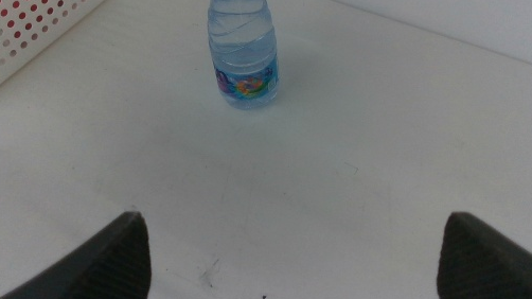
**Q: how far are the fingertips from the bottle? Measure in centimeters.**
33.3 centimeters

